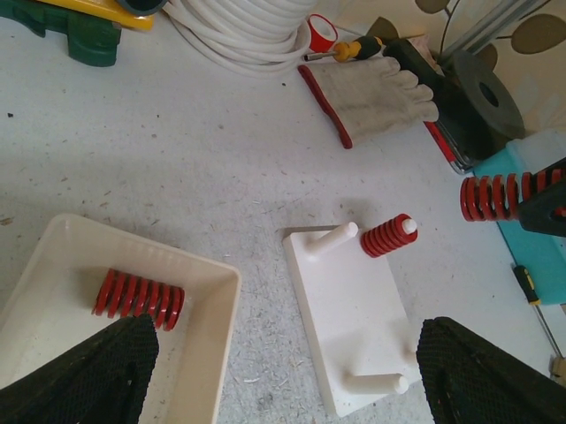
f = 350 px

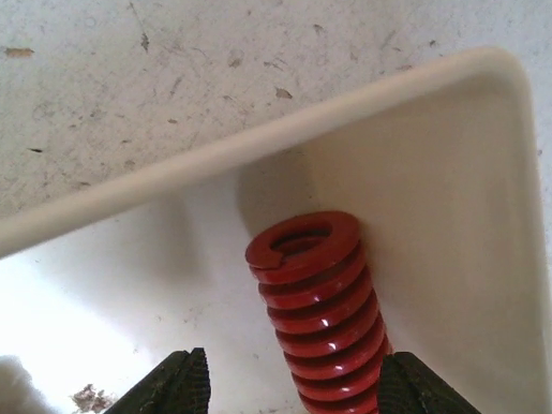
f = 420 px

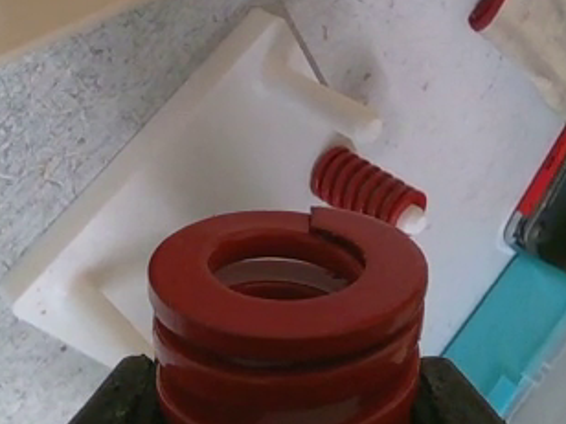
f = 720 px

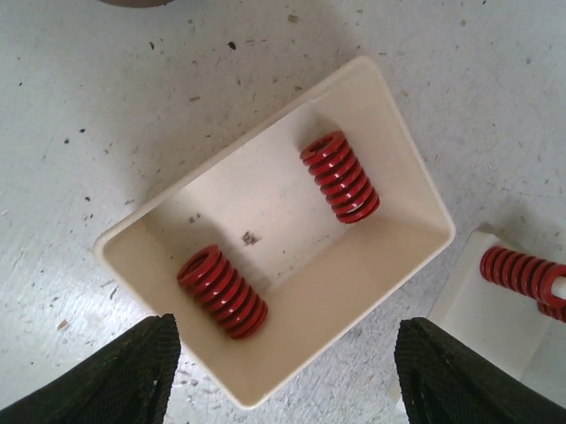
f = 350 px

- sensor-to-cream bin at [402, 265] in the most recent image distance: 18.7 centimeters
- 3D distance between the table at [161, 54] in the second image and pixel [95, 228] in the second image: 4.7 centimeters
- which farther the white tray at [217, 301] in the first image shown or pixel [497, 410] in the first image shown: The white tray at [217, 301] in the first image shown
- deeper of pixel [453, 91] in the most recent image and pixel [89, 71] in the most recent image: Pixel [453, 91] in the most recent image
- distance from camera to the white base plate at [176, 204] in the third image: 30.6 centimeters
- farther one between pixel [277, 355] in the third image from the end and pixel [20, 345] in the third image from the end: Pixel [277, 355] in the third image from the end
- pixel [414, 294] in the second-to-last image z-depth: 8.1 centimeters
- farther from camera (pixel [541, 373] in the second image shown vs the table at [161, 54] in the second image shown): The table at [161, 54] in the second image shown
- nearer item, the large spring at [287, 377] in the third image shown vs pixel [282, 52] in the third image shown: The large spring at [287, 377] in the third image shown
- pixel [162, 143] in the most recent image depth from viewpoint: 19.6 centimeters
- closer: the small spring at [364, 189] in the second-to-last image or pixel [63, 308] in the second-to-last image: Pixel [63, 308] in the second-to-last image
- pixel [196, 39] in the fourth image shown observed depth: 19.2 centimeters
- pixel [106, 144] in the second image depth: 10.7 centimeters
